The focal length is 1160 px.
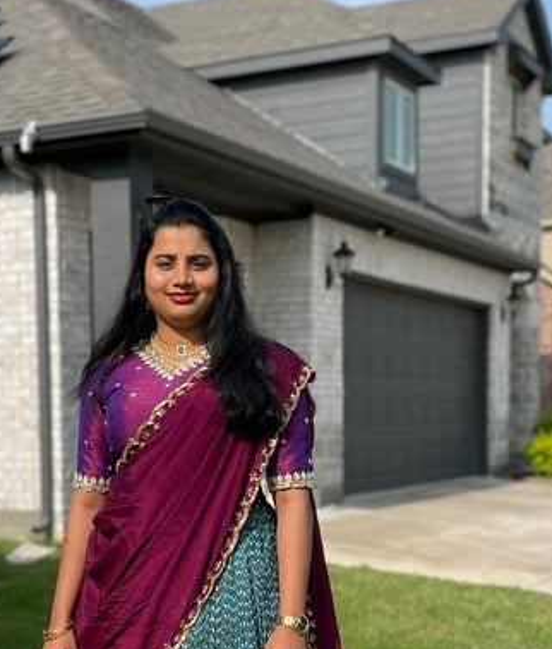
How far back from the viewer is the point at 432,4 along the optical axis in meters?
19.9

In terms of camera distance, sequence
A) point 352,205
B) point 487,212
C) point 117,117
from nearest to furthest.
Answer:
point 117,117 → point 352,205 → point 487,212

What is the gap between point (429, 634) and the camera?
24.3 feet

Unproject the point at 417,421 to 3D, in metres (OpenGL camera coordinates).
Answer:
(1.84, -1.27, -15.20)

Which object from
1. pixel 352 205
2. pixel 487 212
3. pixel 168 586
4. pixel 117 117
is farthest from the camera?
pixel 487 212

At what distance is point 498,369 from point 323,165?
4840mm

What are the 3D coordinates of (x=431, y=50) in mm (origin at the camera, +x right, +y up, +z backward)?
(2384, 4205, -18451)

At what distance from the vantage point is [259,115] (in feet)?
52.5

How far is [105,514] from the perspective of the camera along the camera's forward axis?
2822 mm

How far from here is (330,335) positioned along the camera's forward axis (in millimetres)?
12423

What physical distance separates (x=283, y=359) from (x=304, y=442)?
21 cm

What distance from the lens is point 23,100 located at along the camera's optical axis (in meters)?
10.1

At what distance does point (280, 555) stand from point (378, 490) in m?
11.5

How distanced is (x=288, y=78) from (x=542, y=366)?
34.1 ft

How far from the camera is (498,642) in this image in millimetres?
7254

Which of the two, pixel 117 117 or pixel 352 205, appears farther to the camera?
pixel 352 205

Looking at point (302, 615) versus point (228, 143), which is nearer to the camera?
point (302, 615)

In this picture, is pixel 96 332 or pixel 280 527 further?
pixel 96 332

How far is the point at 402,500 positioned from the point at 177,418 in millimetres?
10816

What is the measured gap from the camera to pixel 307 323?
12115mm

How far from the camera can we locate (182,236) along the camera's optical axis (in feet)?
9.50

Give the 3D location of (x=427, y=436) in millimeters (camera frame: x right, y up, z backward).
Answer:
(2019, -1503, -15537)

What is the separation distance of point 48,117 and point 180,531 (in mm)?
7264
